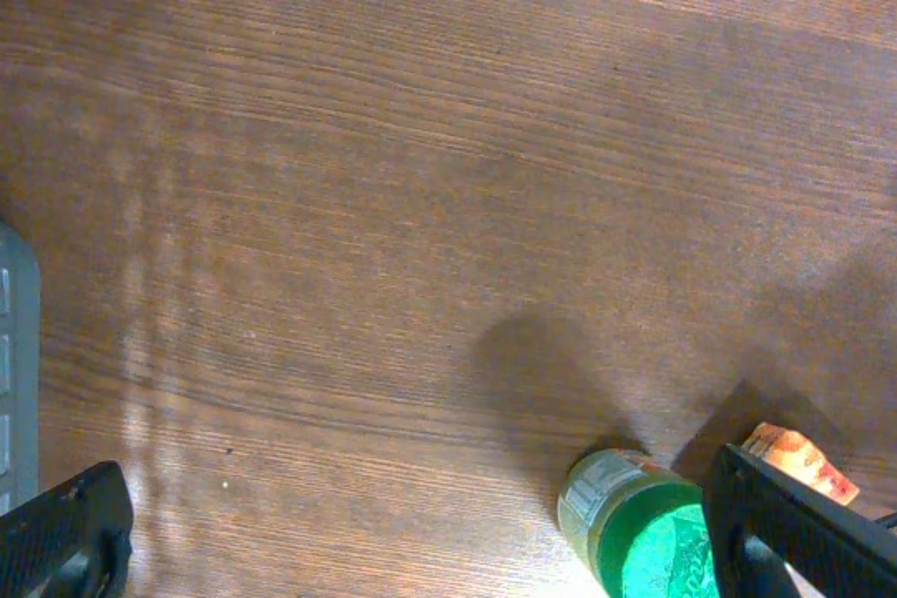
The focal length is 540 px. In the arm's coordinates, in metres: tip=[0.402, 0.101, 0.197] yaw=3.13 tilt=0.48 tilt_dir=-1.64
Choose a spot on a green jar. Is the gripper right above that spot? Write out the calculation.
Green jar: pixel (651, 535)
Going straight down, the gripper lands at: (390, 367)
Offset right in the image ~ 0.109 m
Offset up in the image ~ -0.061 m
Image right, in the arm's axes = (cos(yaw), sin(yaw)) = (cos(3.13), sin(3.13)) = (-1.000, 0.012)
Image up, in the arm's axes = (-sin(yaw), cos(yaw)) = (-0.012, -1.000)
Move = offset right * image right + offset up * image up = 0.109 * (-1.000, 0.012) + (-0.061) * (-0.012, -1.000) = (-0.108, 0.062) m
Goal = tip + move = (0.402, 0.101) + (-0.108, 0.062) = (0.294, 0.163) m
Distance to move = sqrt((-0.108)**2 + 0.062**2) = 0.125 m
Lined up (within 0.02 m)? 0.125 >= 0.02, so no
